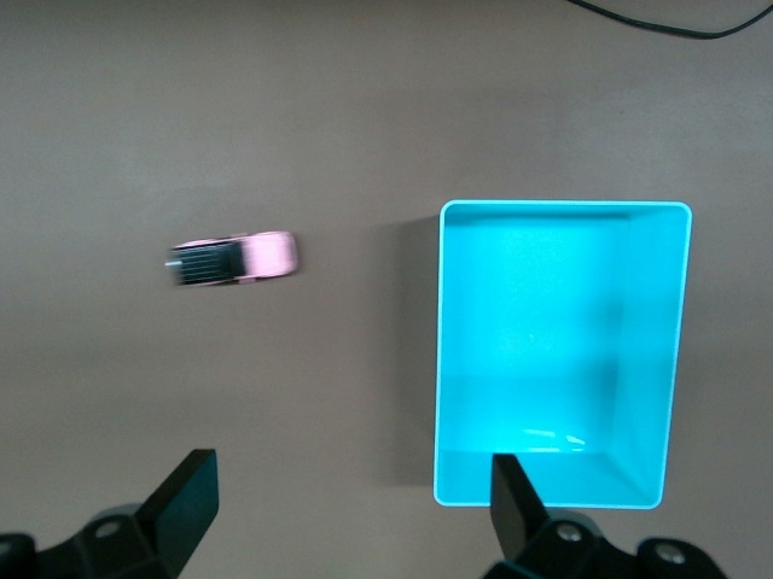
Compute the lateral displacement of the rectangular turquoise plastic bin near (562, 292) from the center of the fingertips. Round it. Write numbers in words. Right: twenty-two centimetres
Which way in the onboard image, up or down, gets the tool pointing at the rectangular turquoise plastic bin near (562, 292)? Up
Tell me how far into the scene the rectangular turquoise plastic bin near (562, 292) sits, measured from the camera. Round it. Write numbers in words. Fifty-five centimetres
